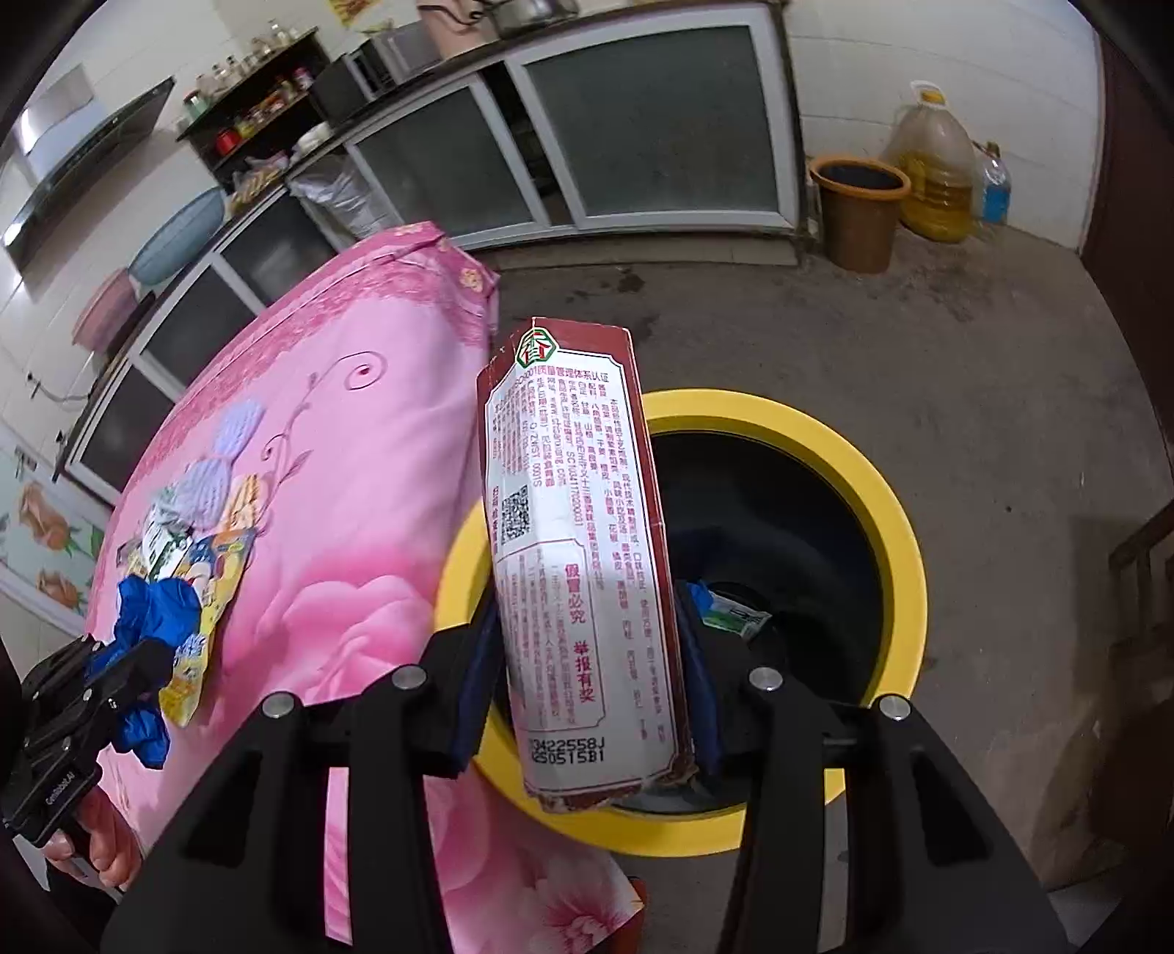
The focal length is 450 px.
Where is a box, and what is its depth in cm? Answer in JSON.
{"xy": [580, 558], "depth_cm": 9.2}
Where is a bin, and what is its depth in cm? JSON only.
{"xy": [899, 529], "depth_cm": 19.8}
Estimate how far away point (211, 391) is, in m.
0.52
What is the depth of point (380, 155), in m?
1.09
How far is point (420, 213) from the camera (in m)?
1.31
